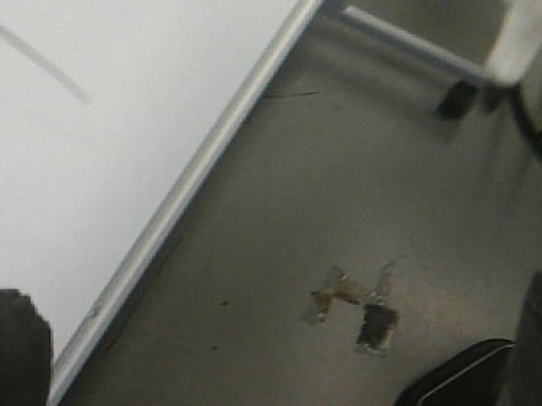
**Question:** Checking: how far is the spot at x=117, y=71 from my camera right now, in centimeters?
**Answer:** It's about 38.2 centimeters away.

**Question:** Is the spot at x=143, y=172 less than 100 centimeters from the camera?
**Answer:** Yes

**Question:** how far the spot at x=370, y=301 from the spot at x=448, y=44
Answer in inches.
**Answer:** That's roughly 18.7 inches.

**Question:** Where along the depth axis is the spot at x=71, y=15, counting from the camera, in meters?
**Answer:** Around 0.351 meters.

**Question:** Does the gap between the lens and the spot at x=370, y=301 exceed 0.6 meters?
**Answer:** Yes

